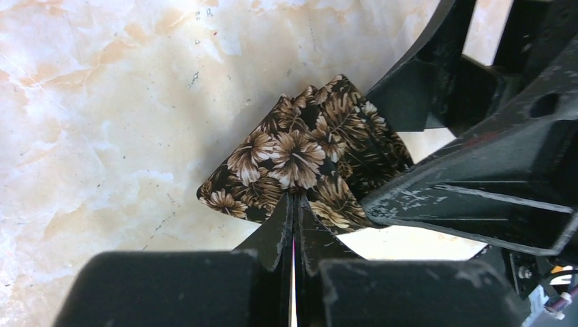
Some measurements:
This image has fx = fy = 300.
Operator: For this image, determine the depth of point (467, 133). [cm]
Robot: About 11 cm
Operator: I'd like to know the distance between point (300, 142) and point (130, 61). [cm]
Robot: About 10 cm
Operator: I want to know how far point (130, 61) is from the camera. [cm]
Robot: About 15 cm
